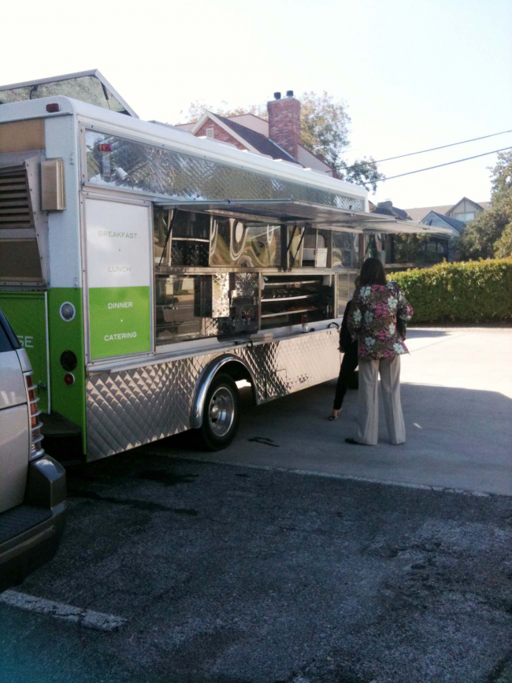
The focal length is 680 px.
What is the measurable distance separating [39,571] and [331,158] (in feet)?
159

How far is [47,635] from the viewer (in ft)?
10.7

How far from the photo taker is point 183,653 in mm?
3127

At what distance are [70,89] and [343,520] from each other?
433cm

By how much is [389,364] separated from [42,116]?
3851 mm

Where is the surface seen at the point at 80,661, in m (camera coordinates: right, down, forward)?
(-0.78, 1.43, 3.05)

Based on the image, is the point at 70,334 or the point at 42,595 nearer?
the point at 42,595

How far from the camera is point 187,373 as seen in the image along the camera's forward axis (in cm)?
591

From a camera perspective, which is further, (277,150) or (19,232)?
(277,150)

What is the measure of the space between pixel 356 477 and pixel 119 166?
3156 mm

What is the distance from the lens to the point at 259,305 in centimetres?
718

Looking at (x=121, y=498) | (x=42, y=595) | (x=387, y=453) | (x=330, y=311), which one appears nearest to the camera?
(x=42, y=595)

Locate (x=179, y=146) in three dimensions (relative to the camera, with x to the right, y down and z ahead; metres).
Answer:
(-0.65, -1.66, 5.84)

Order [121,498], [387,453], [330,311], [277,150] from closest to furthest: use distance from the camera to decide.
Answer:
[121,498] → [387,453] → [330,311] → [277,150]

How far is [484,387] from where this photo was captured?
10.0 m

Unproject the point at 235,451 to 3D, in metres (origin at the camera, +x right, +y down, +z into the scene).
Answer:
(-0.20, 1.07, 6.66)

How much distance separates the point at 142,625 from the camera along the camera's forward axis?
3371 millimetres

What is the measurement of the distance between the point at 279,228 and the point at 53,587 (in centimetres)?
481

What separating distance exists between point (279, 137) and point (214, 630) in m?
27.6

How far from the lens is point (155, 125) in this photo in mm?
5605

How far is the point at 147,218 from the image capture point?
17.7 feet

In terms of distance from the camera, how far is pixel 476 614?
344cm

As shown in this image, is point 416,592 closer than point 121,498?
Yes
